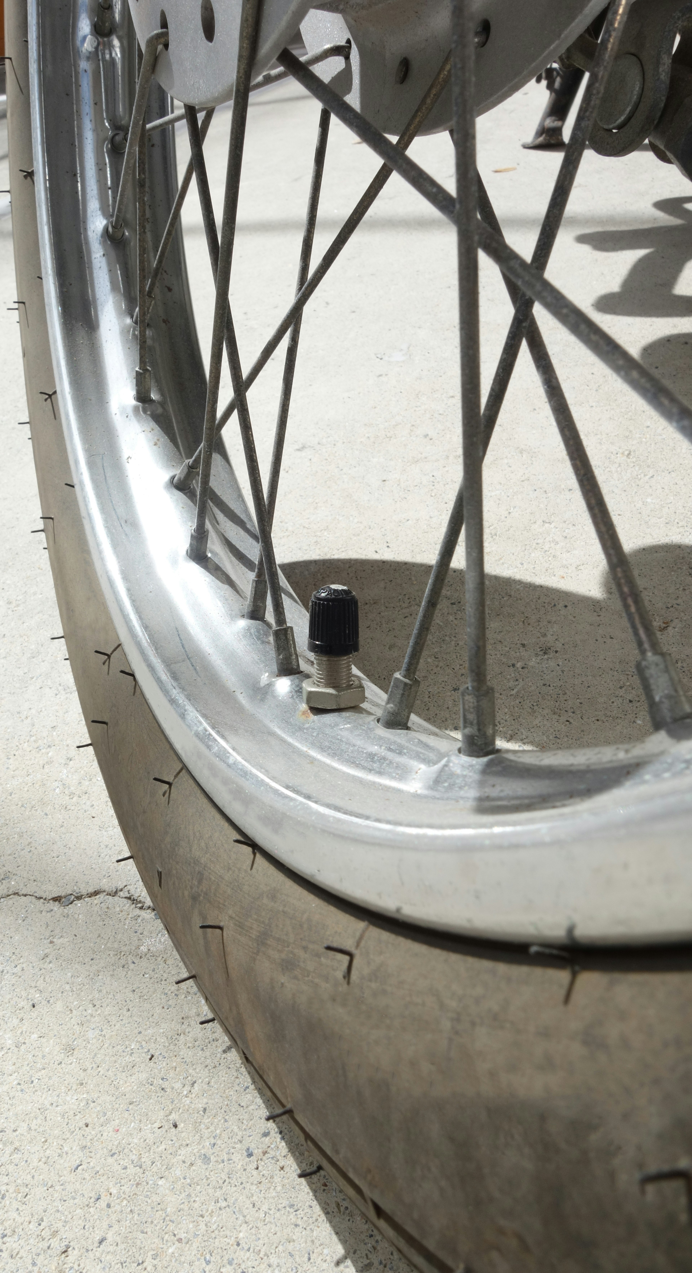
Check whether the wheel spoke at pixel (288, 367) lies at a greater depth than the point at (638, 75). no
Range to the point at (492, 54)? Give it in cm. It's roughly 34.5 centimeters from the lens.
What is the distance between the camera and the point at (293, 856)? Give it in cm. It's about 31.4 centimeters away.
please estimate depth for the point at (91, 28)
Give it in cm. It's about 46.2 centimeters away.
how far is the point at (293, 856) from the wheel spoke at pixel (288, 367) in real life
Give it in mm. My estimate is 132 millimeters.
